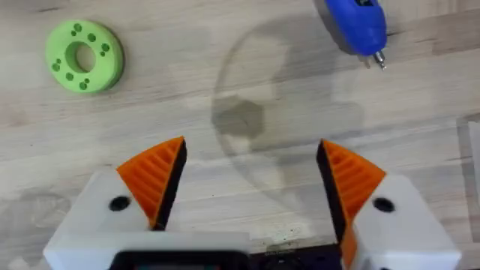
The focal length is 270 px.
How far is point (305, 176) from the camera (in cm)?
38.1
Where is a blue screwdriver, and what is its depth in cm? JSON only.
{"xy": [357, 14], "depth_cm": 29.2}
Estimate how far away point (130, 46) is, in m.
0.351
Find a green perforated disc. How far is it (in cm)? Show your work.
Location: (76, 33)
Edges: (46, 56), (122, 56)
Span in pixels = 122 - 46 = 76 px
Physical span: about 9.2 cm
Distance from the camera = focal length * physical span / span in pixels = 270 * 9.2 / 76 = 32.7 cm
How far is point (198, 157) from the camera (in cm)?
38.1
